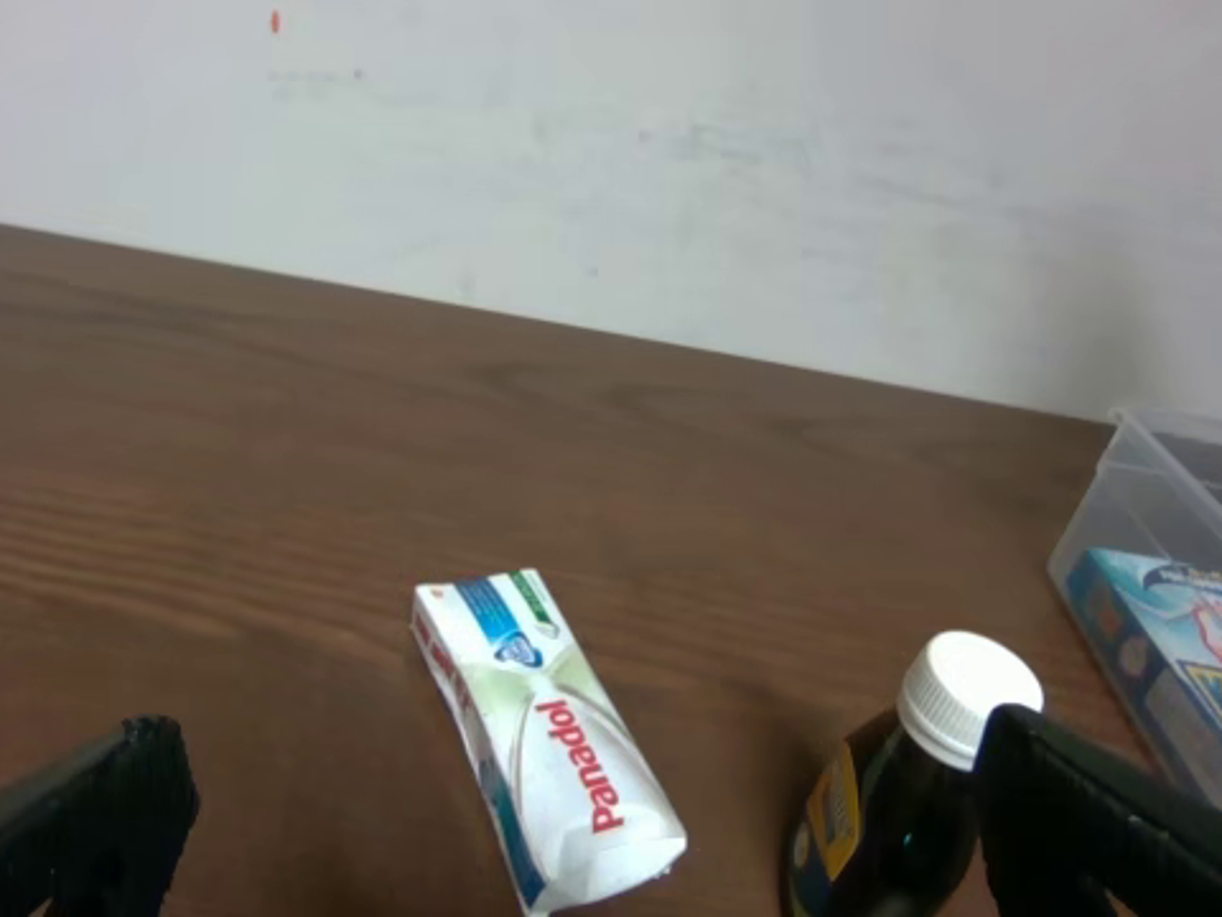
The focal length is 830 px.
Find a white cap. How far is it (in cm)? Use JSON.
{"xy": [968, 676], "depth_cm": 20.6}
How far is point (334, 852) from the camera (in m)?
0.254
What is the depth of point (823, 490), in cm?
48.8
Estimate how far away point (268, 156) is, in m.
0.563
